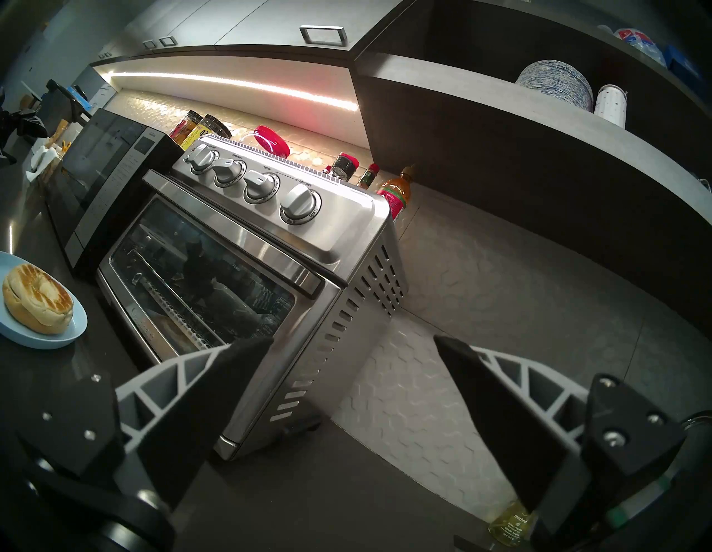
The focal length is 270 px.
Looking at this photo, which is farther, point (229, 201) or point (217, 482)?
point (229, 201)

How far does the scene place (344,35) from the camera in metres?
0.46

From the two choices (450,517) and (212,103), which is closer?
(450,517)

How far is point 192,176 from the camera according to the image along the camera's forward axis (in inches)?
15.20

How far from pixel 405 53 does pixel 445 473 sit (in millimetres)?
936

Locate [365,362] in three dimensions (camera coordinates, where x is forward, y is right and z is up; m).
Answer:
(0.609, 0.031, -0.211)

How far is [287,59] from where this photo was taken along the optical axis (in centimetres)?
54.2

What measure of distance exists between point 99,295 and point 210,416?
52.4 centimetres

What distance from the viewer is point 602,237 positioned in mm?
474

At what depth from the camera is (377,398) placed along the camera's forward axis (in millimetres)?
580

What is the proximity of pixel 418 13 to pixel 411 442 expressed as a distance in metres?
0.97

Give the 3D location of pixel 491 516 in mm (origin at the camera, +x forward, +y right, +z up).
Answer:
(446, 286, -508)

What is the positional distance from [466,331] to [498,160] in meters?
0.36

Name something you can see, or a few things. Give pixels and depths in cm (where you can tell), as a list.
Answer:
- oven (251,247): 27.4 cm
- bagel (39,304)

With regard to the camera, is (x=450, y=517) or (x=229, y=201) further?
(x=450, y=517)

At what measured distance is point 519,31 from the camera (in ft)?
1.71

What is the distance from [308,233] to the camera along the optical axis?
0.29m

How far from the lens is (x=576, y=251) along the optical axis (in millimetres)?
564
